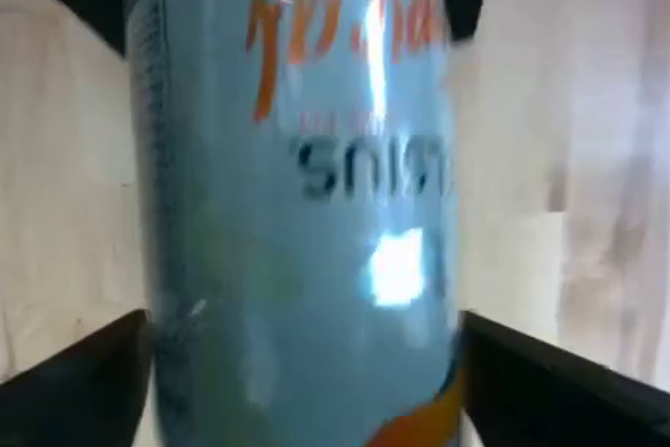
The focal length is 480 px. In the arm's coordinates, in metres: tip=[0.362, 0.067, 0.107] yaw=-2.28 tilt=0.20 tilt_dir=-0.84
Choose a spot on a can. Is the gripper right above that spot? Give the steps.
Can: at (293, 116)
Where the gripper would land: (313, 335)
Error right in the image ≈ -0.008 m
Error up in the image ≈ 0.043 m
Image right, in the arm's axes = (cos(yaw), sin(yaw)) = (cos(-2.28), sin(-2.28)) = (-0.651, -0.759)
Image up, in the arm's axes = (-sin(yaw), cos(yaw)) = (0.759, -0.651)
Move = error right × image right + error up × image up = -0.008 × (-0.651, -0.759) + 0.043 × (0.759, -0.651) = (0.038, -0.022) m
Goal = tip + move = (0.362, 0.067) + (0.038, -0.022) = (0.400, 0.045) m
Distance to move = √(0.038² + (-0.022)²) = 0.044 m
Lined up (within 0.02 m)? 0.044 ≥ 0.02, so no
